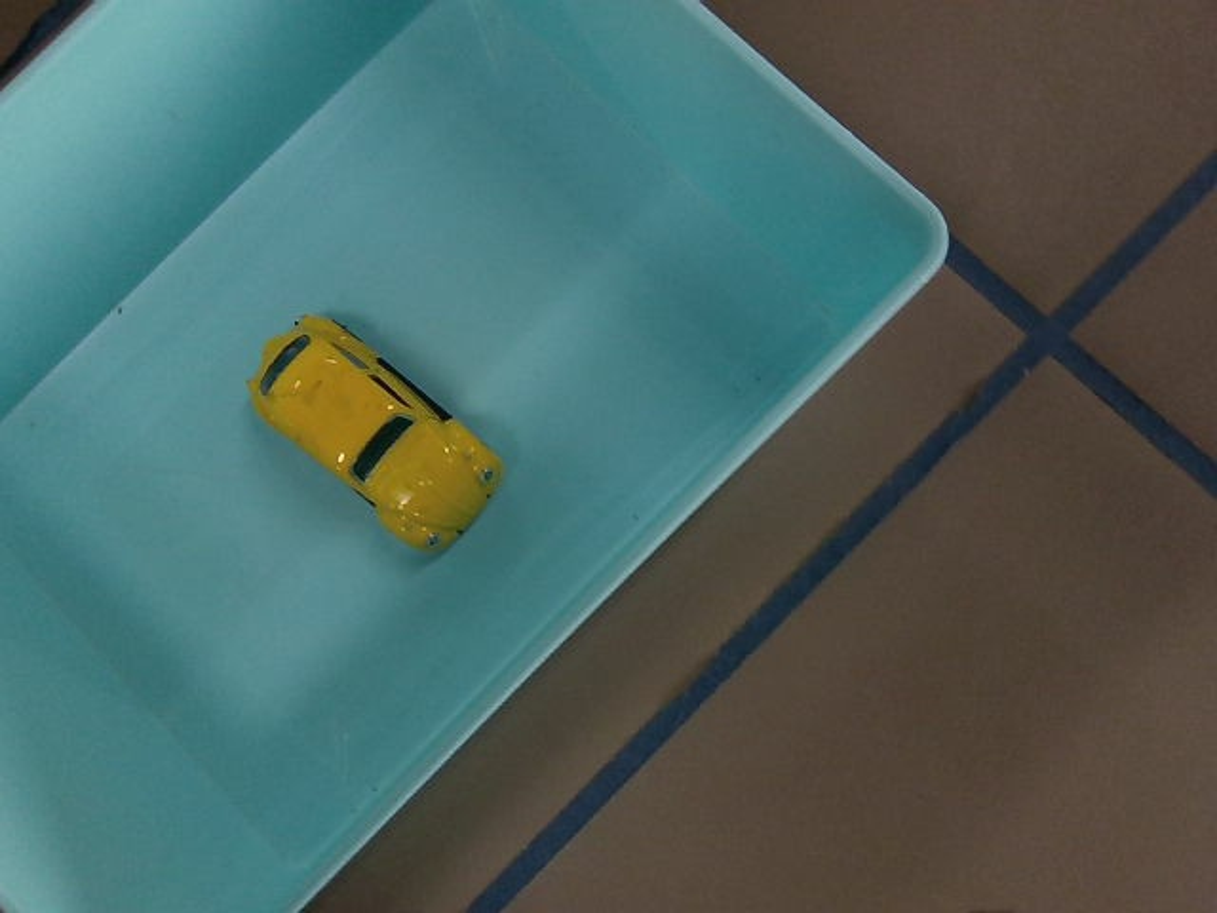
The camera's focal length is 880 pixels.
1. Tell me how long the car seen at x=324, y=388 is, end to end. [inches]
about 4.1 inches
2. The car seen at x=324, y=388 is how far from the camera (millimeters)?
about 317 millimeters
